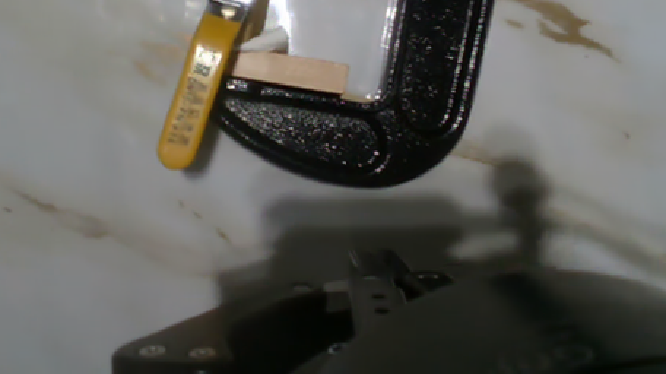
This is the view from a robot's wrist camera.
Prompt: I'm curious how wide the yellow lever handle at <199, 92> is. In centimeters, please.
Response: 1.6 cm

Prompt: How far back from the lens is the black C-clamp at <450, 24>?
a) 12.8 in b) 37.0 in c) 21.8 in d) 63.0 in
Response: a) 12.8 in

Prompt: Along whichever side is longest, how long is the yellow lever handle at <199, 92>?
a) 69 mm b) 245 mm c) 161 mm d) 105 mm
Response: a) 69 mm

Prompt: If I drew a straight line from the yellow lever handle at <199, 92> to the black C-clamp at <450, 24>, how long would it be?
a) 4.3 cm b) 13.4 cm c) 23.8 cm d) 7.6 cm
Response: b) 13.4 cm

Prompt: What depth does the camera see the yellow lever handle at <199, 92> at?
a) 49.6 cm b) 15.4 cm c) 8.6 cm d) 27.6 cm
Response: d) 27.6 cm

